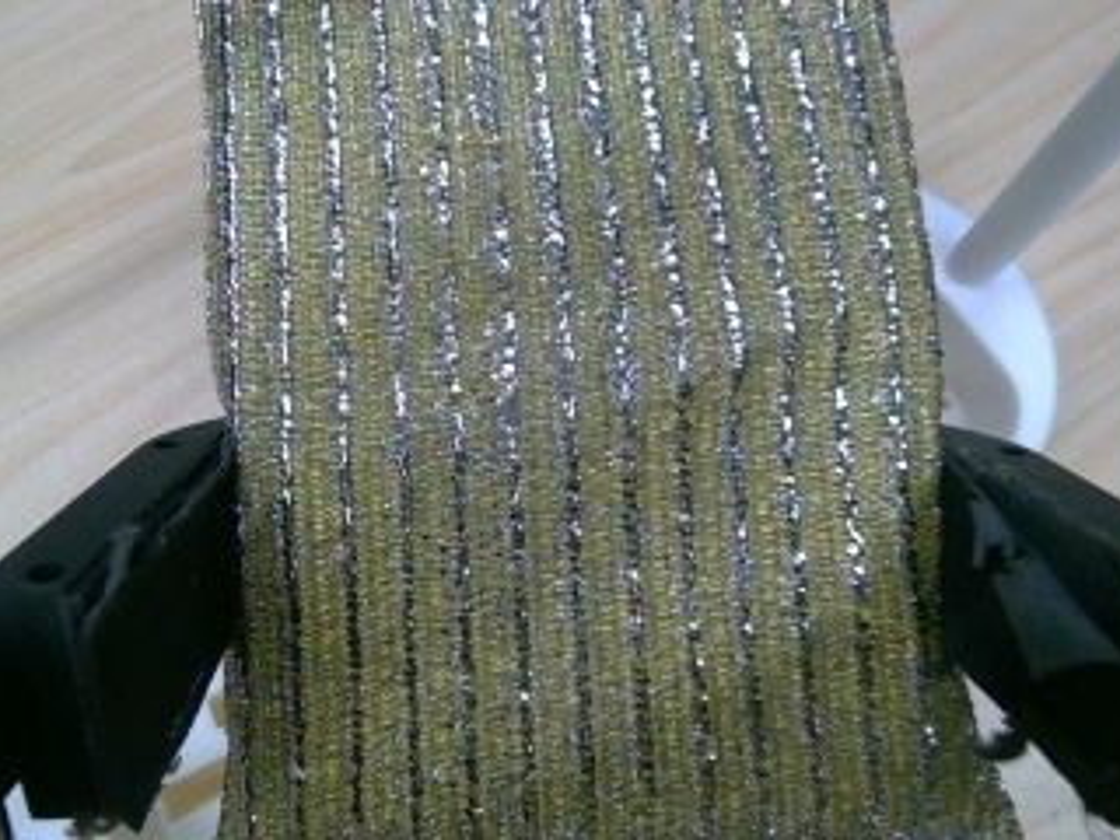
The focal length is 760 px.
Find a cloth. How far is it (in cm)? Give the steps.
Location: (575, 337)
Edges: (237, 429), (937, 407)
Size in pixels = √((937 - 237)² + (429 - 407)²) = 700 px
Actual size ≈ 7.5 cm
Distance = focal length × actual size / size in pixels = 760 × 7.5 / 700 = 8.1 cm
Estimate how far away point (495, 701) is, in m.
0.079
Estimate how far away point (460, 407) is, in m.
0.081
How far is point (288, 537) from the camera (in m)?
0.080
